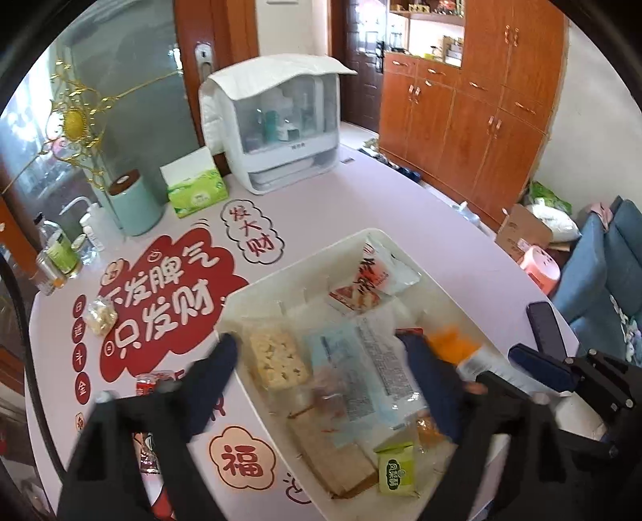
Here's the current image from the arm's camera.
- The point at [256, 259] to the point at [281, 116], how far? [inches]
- I'd say 11.8 in.
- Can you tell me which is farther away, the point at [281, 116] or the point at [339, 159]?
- The farther one is the point at [339, 159].
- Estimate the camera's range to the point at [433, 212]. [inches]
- 19.2 in.
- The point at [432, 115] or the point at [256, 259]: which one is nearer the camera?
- I'd say the point at [256, 259].
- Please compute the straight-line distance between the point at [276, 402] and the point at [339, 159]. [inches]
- 23.8 in
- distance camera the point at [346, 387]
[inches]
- I'd say 9.5 in.
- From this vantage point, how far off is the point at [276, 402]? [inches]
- 10.0 in from the camera.
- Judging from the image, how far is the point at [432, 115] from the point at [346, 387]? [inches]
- approx 76.9 in
